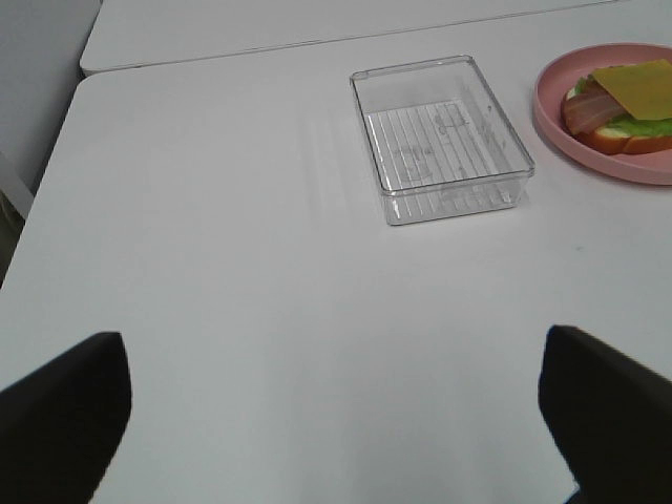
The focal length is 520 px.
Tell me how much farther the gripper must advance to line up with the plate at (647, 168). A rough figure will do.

Around 14 in to go.

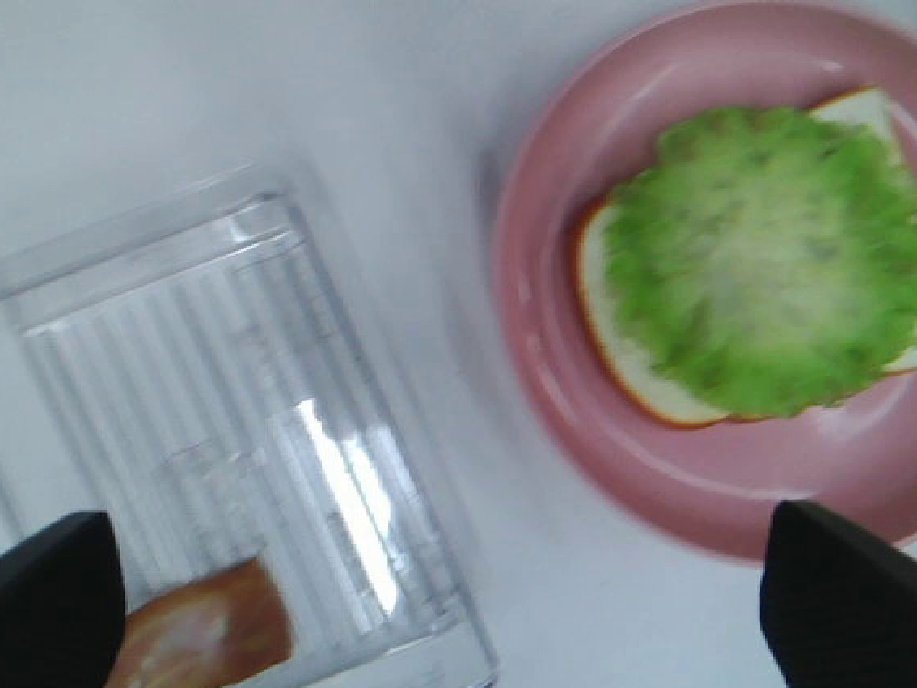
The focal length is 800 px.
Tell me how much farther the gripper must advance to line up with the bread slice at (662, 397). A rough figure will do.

Around 7 in to go.

